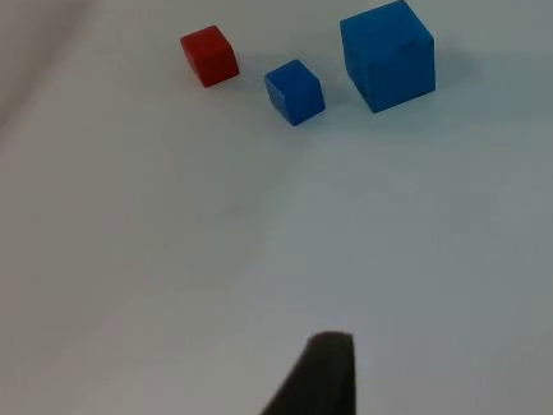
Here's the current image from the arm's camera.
Q1. Name the side of the small red block at column 211, row 56 where the large blue block at column 386, row 56 is, right or left.
A1. Right.

Q2. Which direction, right or left from the camera's perspective, does the large blue block at column 386, row 56 travel if someone pushes it directly away from the small red block at column 211, row 56?
A2. Right.

